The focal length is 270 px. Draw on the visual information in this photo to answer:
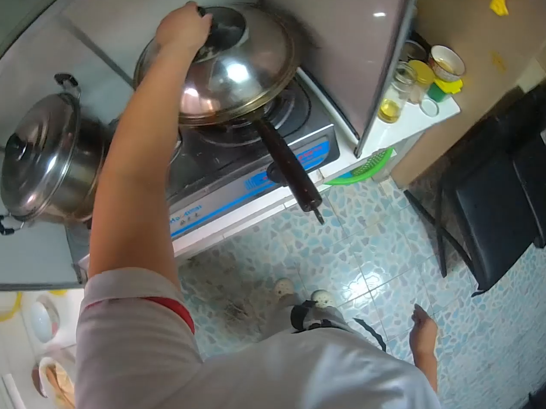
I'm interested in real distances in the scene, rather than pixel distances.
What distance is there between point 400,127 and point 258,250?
967 millimetres

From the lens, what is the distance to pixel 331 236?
134.2cm

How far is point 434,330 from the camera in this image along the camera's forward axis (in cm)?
42.8

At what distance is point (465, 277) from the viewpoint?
46.58 inches

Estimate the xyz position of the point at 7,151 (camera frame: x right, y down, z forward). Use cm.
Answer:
(-53.0, -13.1, 33.2)

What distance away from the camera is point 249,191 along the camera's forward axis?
567 millimetres

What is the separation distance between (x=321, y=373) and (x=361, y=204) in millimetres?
1200

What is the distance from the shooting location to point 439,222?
3.943 ft

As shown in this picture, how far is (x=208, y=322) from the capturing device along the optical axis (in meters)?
1.319

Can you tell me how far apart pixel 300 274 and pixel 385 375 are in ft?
3.690

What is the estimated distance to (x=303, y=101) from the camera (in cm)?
54.9

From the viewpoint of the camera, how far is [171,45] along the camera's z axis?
0.931 feet

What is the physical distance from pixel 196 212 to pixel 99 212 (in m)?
0.368

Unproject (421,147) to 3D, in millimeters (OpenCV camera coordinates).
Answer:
(623, -246, 966)

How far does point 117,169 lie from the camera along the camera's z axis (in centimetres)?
21.4

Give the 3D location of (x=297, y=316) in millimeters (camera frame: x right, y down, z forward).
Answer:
(51, 208, 469)
